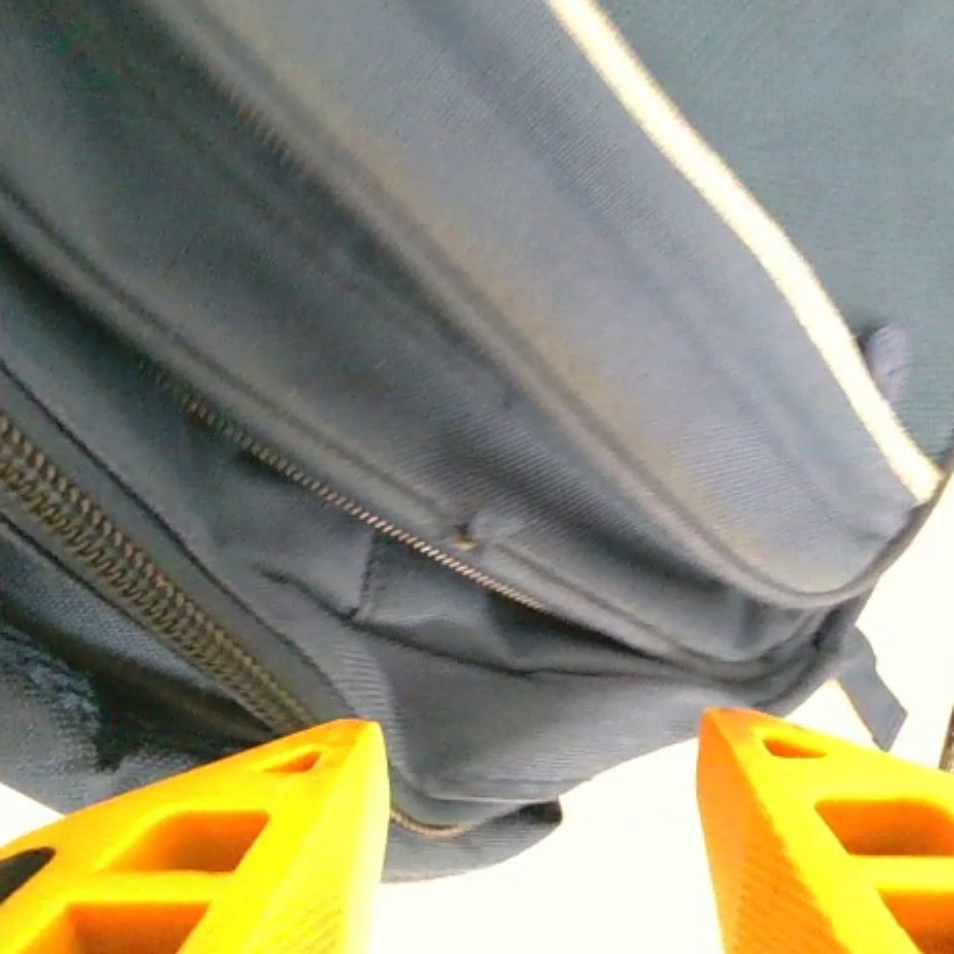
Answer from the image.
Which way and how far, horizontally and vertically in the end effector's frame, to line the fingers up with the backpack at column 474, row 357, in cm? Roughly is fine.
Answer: 1 left / 3 up
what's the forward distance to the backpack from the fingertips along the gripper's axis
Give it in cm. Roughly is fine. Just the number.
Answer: 6
